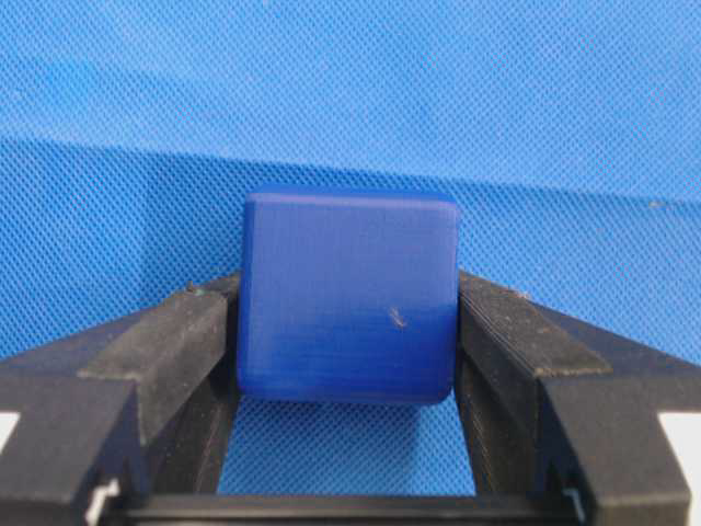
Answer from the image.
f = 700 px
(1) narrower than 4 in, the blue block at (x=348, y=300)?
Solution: Yep.
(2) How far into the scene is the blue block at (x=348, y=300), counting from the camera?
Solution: Depth: 5.4 in.
